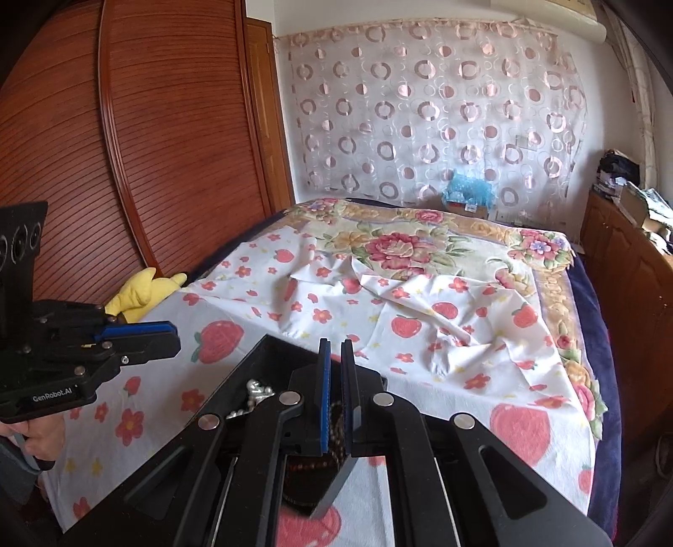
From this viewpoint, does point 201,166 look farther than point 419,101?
No

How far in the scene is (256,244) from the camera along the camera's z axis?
3.273 ft

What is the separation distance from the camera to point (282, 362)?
24.8 cm

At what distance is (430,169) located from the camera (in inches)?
66.18

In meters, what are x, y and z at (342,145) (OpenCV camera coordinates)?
(0.058, -1.095, 1.854)

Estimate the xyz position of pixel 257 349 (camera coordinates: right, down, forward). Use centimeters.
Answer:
(-7.5, 6.3, 23.8)

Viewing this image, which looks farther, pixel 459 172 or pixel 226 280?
pixel 459 172

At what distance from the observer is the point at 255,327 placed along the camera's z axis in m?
0.341

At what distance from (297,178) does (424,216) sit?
1.429 m

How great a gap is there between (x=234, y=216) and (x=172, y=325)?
110.2 cm

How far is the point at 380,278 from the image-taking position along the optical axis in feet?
2.726

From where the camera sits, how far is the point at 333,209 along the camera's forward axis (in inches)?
51.27

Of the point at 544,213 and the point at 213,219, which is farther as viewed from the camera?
the point at 544,213

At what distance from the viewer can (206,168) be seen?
0.913 m

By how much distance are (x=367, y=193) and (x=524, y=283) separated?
152.3cm

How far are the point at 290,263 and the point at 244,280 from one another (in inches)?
7.65

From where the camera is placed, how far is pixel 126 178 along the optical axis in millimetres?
604

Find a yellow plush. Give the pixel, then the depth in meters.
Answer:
(143, 290), 0.543 meters
